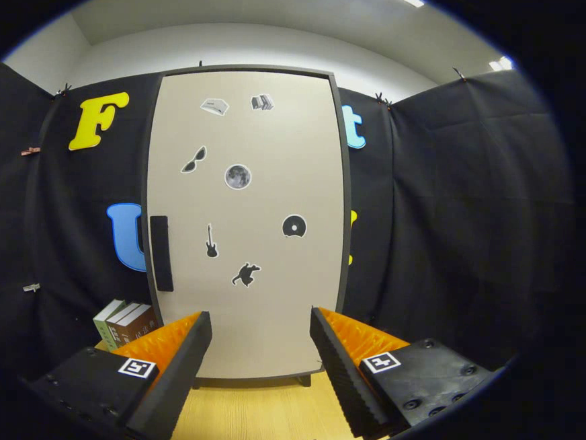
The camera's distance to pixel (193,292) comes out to 33 cm.
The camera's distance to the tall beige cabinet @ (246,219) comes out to 34 cm.
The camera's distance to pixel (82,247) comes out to 57 cm.
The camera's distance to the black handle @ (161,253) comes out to 30 cm.
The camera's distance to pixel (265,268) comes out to 35 cm.
